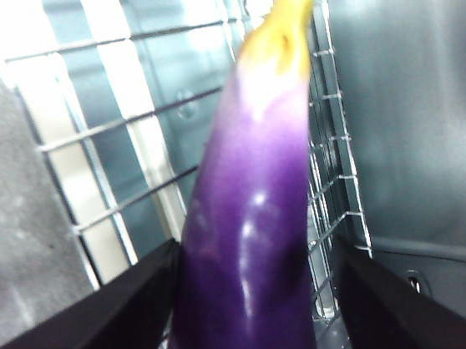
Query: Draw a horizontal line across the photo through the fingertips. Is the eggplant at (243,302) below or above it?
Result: Below
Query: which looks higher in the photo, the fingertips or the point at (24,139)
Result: The point at (24,139)
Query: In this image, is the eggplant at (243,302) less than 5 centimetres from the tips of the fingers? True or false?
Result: True
